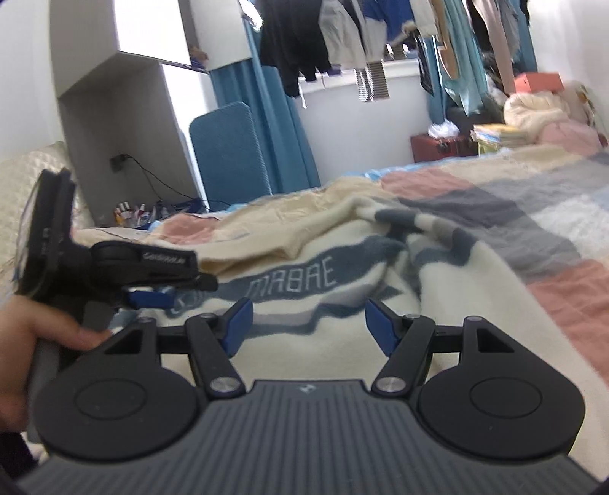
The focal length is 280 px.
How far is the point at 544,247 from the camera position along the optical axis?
0.292m

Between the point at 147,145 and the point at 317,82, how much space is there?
1321 millimetres

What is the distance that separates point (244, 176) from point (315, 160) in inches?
37.29

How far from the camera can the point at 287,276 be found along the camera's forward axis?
1.307ft

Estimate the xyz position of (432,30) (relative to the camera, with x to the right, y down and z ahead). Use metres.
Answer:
(0.533, -0.883, 0.895)

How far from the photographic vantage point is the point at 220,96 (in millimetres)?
1904

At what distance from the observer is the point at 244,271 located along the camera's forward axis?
45.4 cm

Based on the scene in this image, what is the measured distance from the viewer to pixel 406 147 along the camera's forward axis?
217.2 cm

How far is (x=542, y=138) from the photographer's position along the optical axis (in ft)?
3.620

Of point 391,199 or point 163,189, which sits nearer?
point 391,199

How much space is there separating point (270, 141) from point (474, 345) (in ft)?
7.014

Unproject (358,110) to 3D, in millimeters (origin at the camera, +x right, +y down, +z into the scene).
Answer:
(388, -981, 2050)

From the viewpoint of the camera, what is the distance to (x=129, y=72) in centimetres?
107.5

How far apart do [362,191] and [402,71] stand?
184.9 centimetres

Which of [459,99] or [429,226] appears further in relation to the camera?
[459,99]

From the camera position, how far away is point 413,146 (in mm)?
2101

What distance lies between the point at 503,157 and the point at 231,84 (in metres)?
1.933

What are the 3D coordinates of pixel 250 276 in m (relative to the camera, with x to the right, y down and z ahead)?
(-0.091, 0.064, 0.436)

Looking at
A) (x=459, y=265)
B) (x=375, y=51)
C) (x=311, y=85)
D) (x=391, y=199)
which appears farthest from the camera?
(x=311, y=85)

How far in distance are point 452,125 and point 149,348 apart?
6.776ft

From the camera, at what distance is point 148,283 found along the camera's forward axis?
0.704 feet

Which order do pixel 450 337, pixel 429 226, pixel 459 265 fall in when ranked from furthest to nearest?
1. pixel 429 226
2. pixel 459 265
3. pixel 450 337

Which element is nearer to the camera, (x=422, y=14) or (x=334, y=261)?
(x=334, y=261)
